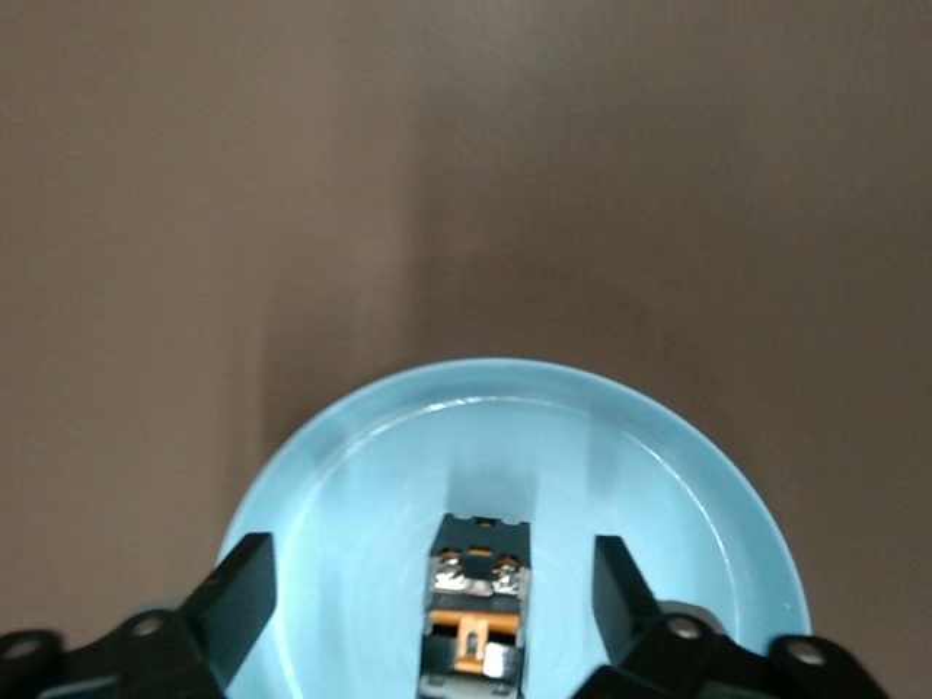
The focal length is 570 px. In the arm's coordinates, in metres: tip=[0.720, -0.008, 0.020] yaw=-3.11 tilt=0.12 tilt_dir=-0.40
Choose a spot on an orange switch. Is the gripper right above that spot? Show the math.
Orange switch: at (474, 612)
Where the gripper would land: (435, 569)
Gap right in the image ≈ 0.013 m
Gap up in the image ≈ -0.007 m
Image right, in the arm's axes = (cos(yaw), sin(yaw)) = (cos(-3.11), sin(-3.11)) = (-1.000, -0.032)
Image up, in the arm's axes = (-sin(yaw), cos(yaw)) = (0.032, -1.000)
Move = gap right × image right + gap up × image up = 0.013 × (-1.000, -0.032) + (-0.007) × (0.032, -1.000) = (-0.013, 0.007) m
Target = tip + move = (0.720, -0.008) + (-0.013, 0.007) = (0.707, -0.001) m
Length of the move = √((-0.013)² + 0.007²) = 0.015 m
Lined up (within 0.02 m)? 0.015 < 0.02, so yes
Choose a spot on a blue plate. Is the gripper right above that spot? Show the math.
Blue plate: at (350, 481)
Where the gripper would land: (435, 569)
Gap right in the image ≈ -0.032 m
Gap up in the image ≈ 0.020 m
Image right, in the arm's axes = (cos(yaw), sin(yaw)) = (cos(-3.11), sin(-3.11)) = (-1.000, -0.032)
Image up, in the arm's axes = (-sin(yaw), cos(yaw)) = (0.032, -1.000)
Move = gap right × image right + gap up × image up = -0.032 × (-1.000, -0.032) + 0.020 × (0.032, -1.000) = (0.033, -0.019) m
Target = tip + move = (0.720, -0.008) + (0.033, -0.019) = (0.753, -0.027) m
Length of the move = √(0.033² + (-0.019)²) = 0.038 m
Lined up (within 0.02 m)? 0.038 ≥ 0.02, so no
